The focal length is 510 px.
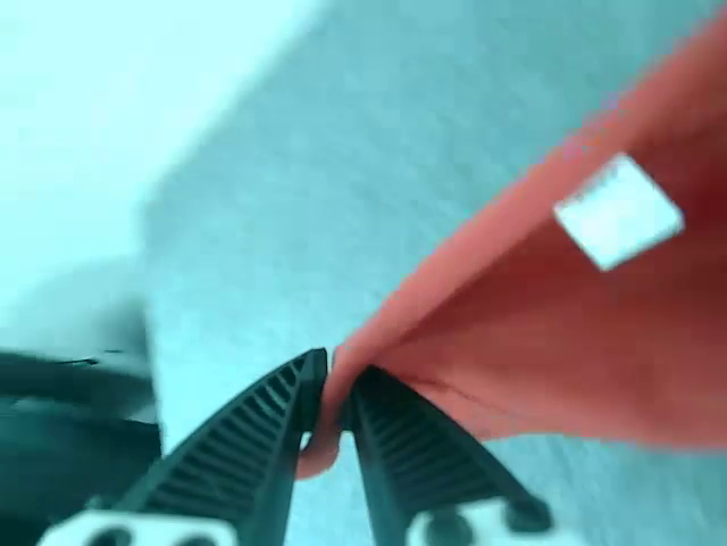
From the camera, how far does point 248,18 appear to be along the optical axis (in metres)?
0.449

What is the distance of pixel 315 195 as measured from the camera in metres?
0.425

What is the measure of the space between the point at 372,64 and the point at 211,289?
0.839ft

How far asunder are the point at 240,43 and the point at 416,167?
227 mm

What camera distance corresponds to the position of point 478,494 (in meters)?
0.084

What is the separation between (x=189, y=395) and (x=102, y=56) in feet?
1.037

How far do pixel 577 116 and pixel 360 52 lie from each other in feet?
0.620

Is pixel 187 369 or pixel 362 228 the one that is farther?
pixel 187 369

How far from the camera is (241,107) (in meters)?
0.502

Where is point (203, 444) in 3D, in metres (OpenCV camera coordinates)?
(-0.029, 0.031, 0.095)

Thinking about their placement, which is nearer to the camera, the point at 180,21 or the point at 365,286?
the point at 365,286

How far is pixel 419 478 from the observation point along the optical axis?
0.292 feet

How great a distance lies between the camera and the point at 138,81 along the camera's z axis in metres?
0.479

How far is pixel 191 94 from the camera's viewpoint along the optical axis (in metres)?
0.507

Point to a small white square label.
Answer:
(619, 211)

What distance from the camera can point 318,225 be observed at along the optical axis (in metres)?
0.418

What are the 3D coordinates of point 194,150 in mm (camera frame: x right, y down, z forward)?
(-178, -131, 548)

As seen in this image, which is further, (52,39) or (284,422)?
(52,39)
